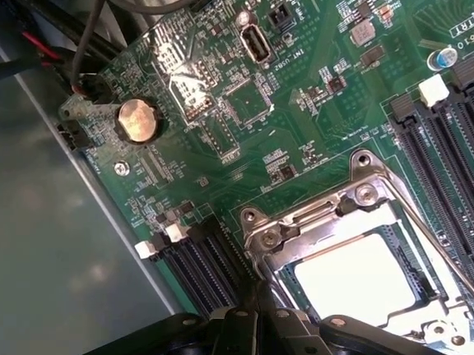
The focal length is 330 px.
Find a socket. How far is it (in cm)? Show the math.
Pixel: (359, 269)
Edge pixels: (307, 301), (426, 228)
Size in pixels = √((426 − 307)² + (301 − 228)²) = 140 px
Physical size ≈ 6.0 cm
Depth = focal length × physical size ÷ size in pixels = 330 × 6.0 ÷ 140 = 14.1 cm
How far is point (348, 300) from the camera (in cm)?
14.6
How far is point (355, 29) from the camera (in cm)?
11.9
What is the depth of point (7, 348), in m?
0.104
